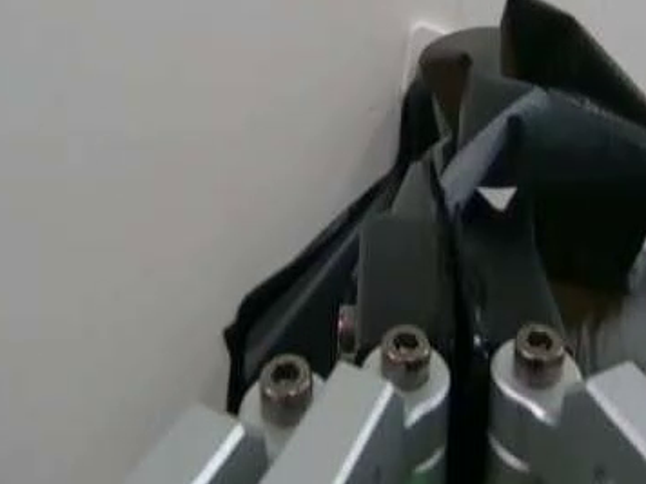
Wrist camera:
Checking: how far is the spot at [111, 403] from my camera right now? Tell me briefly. The spot at [111, 403] appears at a camera distance of 418 millimetres.
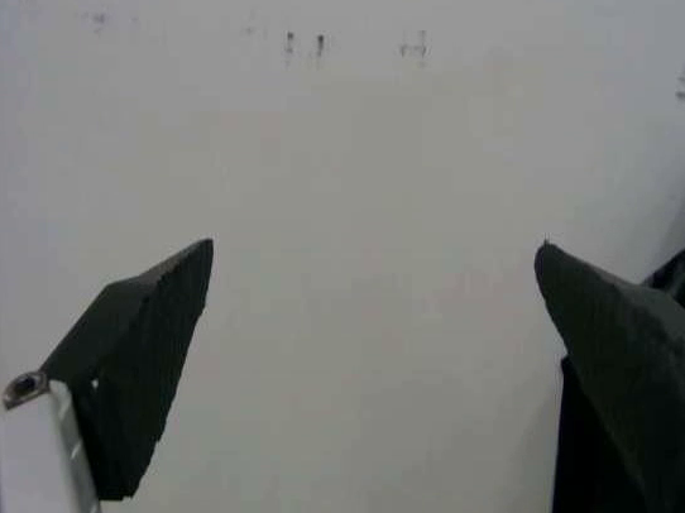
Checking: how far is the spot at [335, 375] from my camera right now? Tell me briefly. The spot at [335, 375] appears at a camera distance of 422 millimetres.
